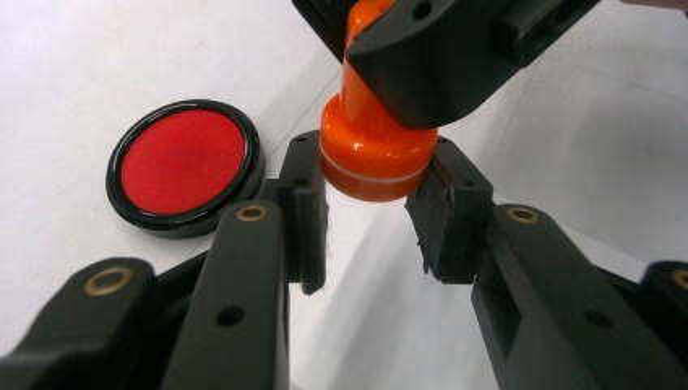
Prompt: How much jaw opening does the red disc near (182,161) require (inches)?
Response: About 2.2in.

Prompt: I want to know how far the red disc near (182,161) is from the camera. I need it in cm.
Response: I'd say 15.7cm.

